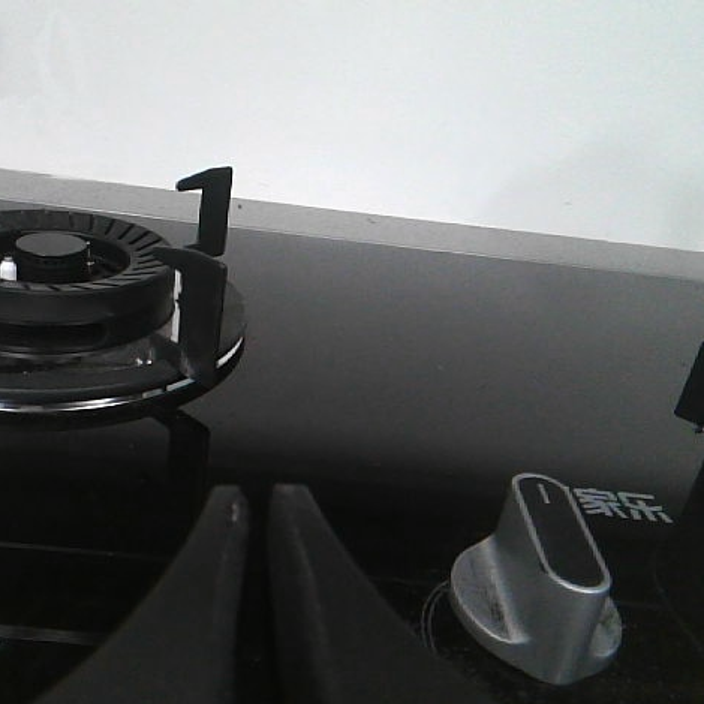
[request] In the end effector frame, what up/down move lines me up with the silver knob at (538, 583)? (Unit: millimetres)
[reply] 49 mm down.
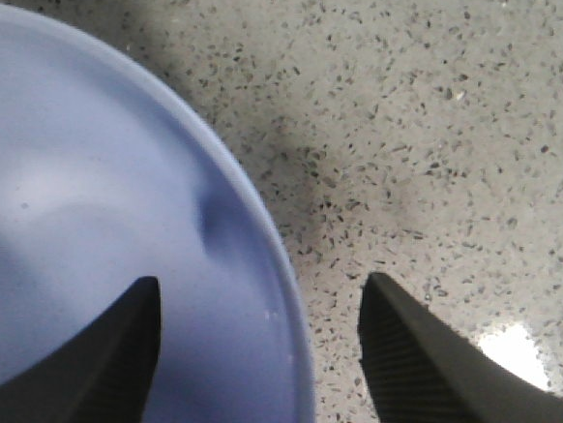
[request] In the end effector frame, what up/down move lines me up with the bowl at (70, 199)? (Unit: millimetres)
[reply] 9 mm up.
